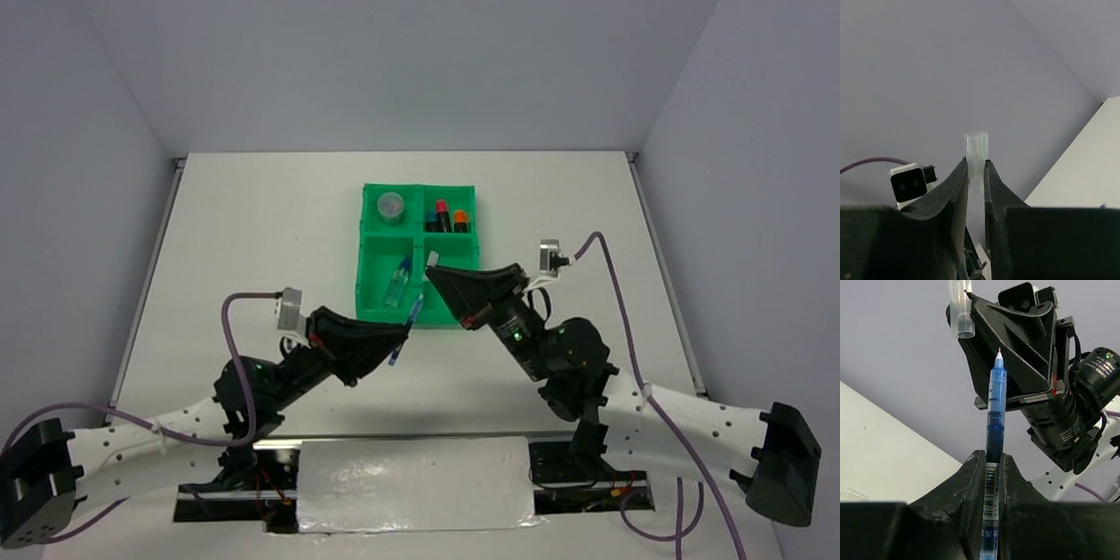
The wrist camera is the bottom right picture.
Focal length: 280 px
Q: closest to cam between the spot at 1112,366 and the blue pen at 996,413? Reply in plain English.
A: Comparing the spot at 1112,366 and the blue pen at 996,413, the smaller distance from the camera belongs to the blue pen at 996,413.
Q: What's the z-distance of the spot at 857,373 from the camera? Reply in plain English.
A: In camera coordinates, the spot at 857,373 has a depth of 82.4 cm.
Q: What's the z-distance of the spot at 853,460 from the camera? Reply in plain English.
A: The distance between the lens and the spot at 853,460 is 55.1 cm.
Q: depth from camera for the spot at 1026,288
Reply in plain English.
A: The spot at 1026,288 has a depth from the camera of 29.0 cm.
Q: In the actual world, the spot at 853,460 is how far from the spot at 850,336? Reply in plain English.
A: The spot at 853,460 and the spot at 850,336 are 41.9 cm apart.
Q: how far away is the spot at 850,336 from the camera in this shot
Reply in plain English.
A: The spot at 850,336 sits 80.5 cm from the camera.
